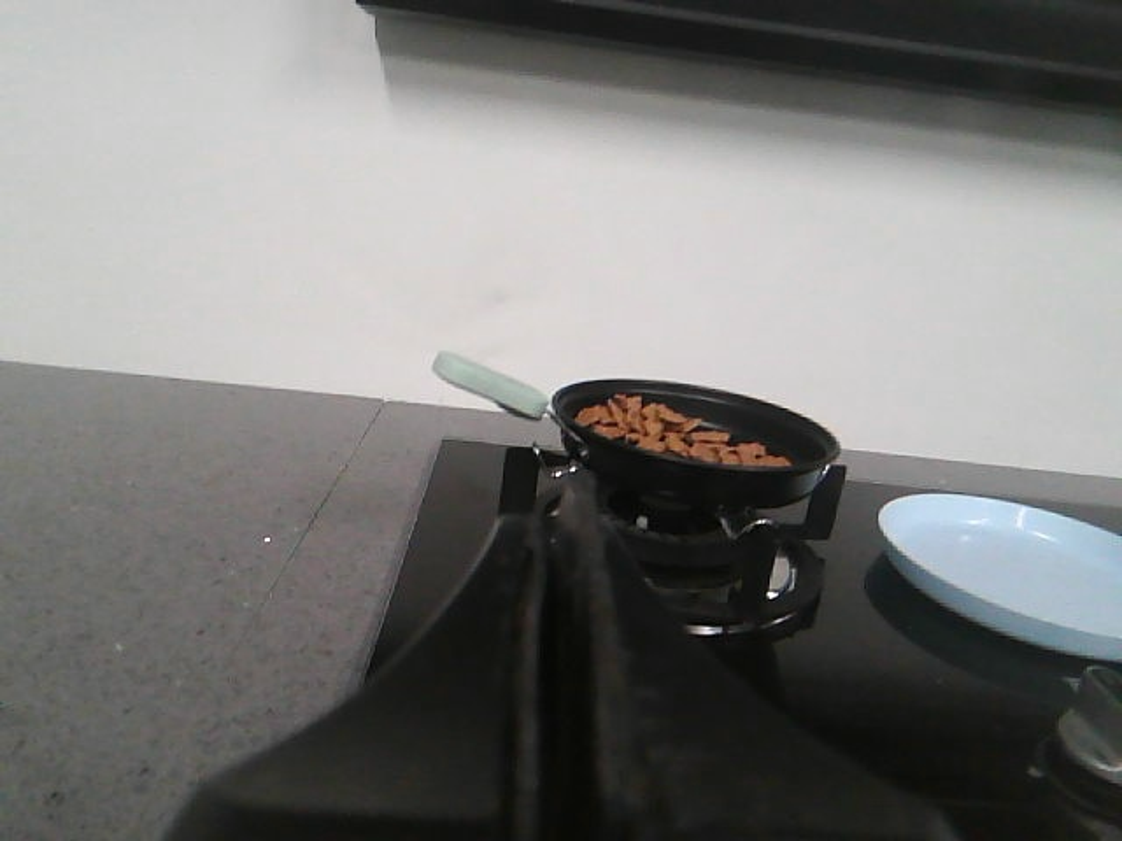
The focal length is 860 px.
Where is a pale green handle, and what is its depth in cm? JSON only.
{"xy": [519, 398], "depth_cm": 43.2}
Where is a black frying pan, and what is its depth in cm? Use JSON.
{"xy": [726, 489], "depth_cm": 42.4}
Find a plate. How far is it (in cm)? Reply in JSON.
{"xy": [1035, 573], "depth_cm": 53.9}
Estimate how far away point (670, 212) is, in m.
0.725
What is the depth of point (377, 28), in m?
0.674
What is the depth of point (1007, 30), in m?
0.648
